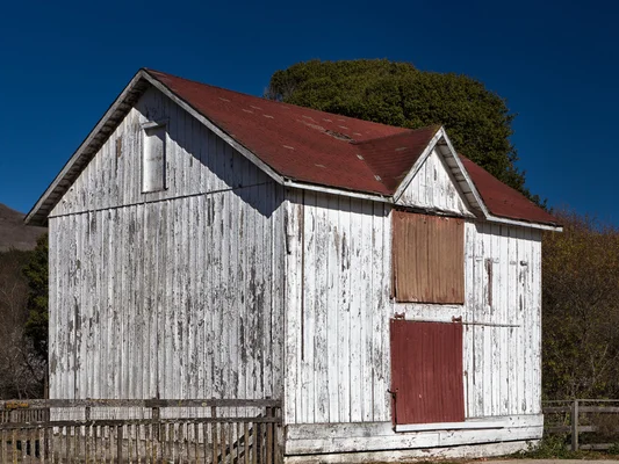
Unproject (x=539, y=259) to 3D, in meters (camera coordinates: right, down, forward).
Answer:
(5.36, 0.64, 24.05)

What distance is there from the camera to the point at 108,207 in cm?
2164

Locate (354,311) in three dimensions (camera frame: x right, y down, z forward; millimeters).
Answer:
(842, 1479, 19136)

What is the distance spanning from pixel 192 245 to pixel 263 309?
231 centimetres

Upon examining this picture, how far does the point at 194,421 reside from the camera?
1642 centimetres

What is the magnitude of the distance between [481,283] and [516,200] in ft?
10.2

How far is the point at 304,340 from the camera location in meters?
18.1

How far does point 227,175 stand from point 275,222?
1.60 m

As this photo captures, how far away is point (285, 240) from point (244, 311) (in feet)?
5.25

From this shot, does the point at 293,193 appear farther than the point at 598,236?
No

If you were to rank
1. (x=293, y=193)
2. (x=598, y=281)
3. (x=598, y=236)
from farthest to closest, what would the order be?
(x=598, y=236) > (x=598, y=281) > (x=293, y=193)

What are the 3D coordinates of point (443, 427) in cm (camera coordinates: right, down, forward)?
(268, 393, 2071)

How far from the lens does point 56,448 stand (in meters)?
21.1

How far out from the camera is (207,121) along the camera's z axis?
19.0 metres

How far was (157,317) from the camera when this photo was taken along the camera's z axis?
66.2 feet

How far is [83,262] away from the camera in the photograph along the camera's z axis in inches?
868

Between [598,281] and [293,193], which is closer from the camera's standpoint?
[293,193]

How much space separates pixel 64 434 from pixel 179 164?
646cm

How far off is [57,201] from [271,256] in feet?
22.8

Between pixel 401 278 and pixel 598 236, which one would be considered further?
pixel 598 236

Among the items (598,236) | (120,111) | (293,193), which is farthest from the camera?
(598,236)

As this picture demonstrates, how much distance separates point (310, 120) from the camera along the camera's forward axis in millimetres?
23049

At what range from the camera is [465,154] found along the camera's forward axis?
40826 mm
